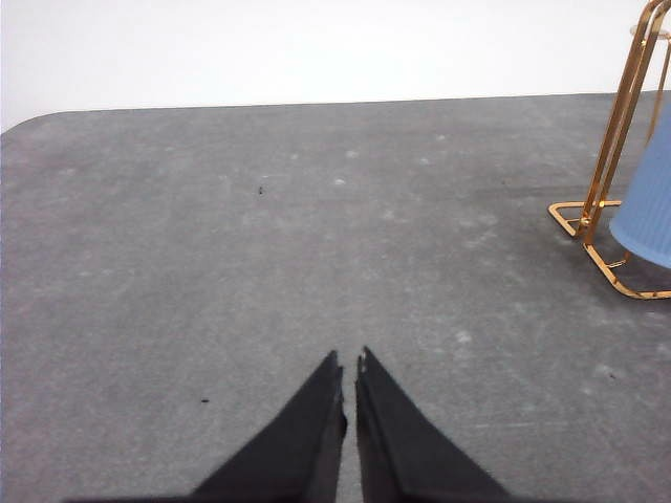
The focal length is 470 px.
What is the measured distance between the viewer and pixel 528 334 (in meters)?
0.29

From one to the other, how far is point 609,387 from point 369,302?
146mm

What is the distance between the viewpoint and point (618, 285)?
1.070ft

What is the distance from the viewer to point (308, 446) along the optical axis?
0.261ft

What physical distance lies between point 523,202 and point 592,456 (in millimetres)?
254

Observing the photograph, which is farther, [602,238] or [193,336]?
[602,238]

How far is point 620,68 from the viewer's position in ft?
2.27

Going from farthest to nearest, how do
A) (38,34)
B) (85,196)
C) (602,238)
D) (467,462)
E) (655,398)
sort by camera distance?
(38,34)
(85,196)
(602,238)
(655,398)
(467,462)

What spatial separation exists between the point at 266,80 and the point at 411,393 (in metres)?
0.56

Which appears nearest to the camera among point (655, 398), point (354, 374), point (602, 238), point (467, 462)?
point (467, 462)

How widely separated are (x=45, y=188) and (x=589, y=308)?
503mm

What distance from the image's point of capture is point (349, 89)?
69.9 cm

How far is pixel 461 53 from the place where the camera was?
0.68m

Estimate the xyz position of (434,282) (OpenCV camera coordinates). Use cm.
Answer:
(6.0, 2.2, 33.6)

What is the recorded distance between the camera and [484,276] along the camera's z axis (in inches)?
13.43

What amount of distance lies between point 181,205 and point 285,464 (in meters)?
0.40

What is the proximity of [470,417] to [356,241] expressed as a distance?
178mm

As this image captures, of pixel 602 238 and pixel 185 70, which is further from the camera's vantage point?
pixel 185 70

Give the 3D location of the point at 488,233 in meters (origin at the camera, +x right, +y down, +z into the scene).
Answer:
(0.114, -0.014, 0.390)

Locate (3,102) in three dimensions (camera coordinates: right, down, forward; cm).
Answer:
(-50.5, -21.8, 69.6)

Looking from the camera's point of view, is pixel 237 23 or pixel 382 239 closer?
pixel 382 239

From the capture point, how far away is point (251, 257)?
368 millimetres

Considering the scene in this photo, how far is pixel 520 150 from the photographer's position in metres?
0.53
